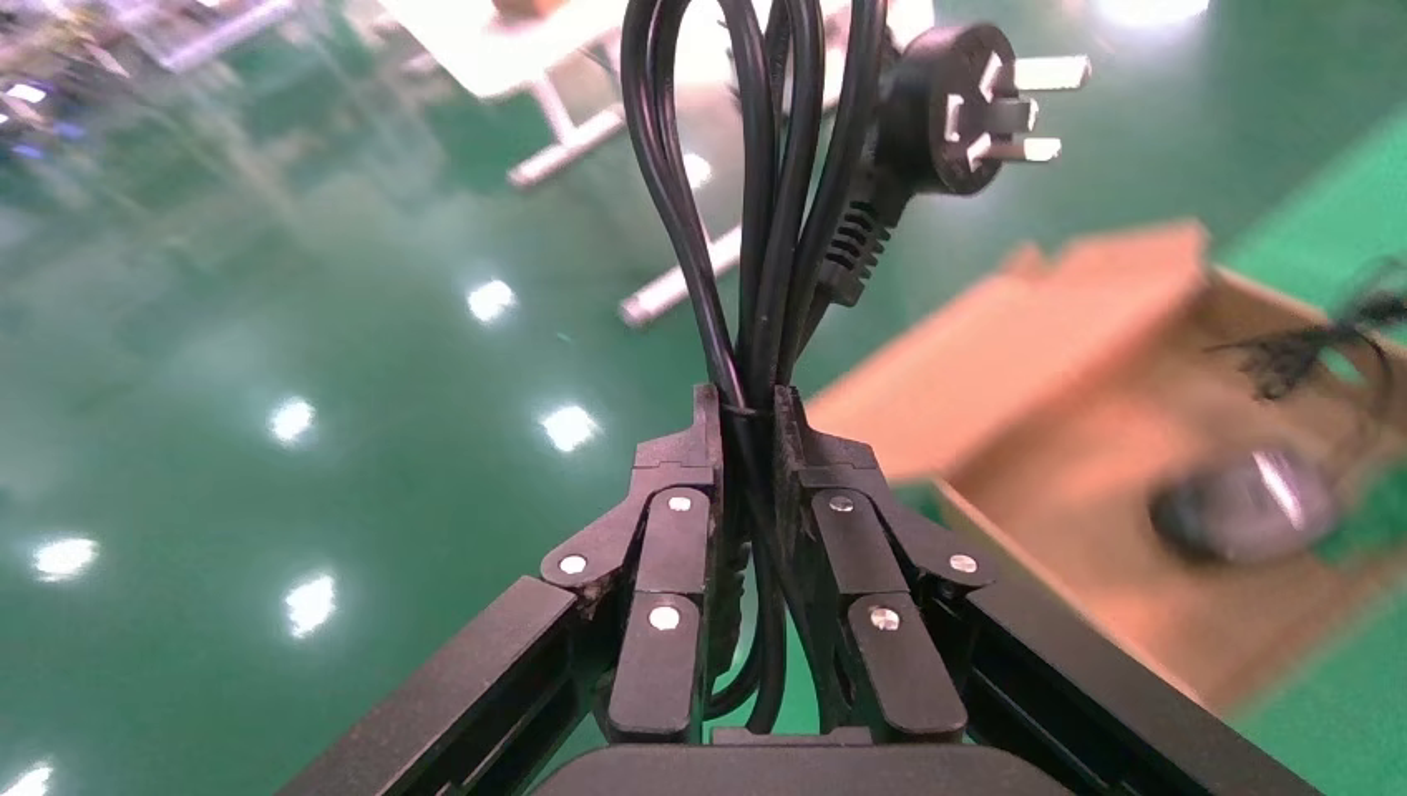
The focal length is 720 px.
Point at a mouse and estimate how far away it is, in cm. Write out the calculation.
Position in the image: (1248, 509)
Edges: (1226, 458), (1261, 561)
Size in the image = √((1261 - 1226)² + (561 - 458)²) = 109 px
True size ≈ 5.8 cm
Distance = focal length · true size / size in the image = 720 · 5.8 / 109 = 38.3 cm
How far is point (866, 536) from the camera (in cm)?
11.1
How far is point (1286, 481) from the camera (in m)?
0.39
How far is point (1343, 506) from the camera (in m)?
0.40
